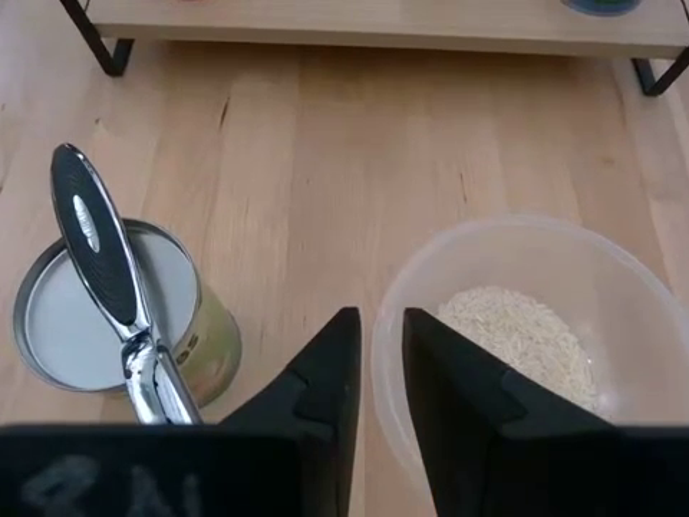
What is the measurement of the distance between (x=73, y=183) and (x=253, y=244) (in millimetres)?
121

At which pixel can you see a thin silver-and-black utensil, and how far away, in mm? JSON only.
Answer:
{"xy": [112, 280], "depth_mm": 161}

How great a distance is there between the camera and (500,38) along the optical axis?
30.1 cm

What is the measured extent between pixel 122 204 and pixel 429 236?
0.645ft

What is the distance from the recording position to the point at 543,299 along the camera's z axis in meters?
0.263

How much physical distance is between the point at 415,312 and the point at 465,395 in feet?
0.130

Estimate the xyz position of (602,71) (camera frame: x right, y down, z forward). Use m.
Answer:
(0.196, -0.142, 0.350)

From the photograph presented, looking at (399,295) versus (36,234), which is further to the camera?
(36,234)

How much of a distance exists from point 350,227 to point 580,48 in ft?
0.641

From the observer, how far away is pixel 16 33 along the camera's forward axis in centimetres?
35.1

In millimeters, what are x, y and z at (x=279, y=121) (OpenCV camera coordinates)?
(-46, -96, 324)

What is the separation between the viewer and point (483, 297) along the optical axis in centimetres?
26.1

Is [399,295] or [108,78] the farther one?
[108,78]

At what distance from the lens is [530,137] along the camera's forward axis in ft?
1.064

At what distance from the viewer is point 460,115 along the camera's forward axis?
0.330 metres

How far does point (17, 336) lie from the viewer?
16.0 centimetres

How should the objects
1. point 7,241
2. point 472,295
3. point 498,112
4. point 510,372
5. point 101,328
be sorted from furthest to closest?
point 498,112 > point 7,241 > point 472,295 > point 101,328 > point 510,372

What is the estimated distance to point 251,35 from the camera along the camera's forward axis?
0.989 ft
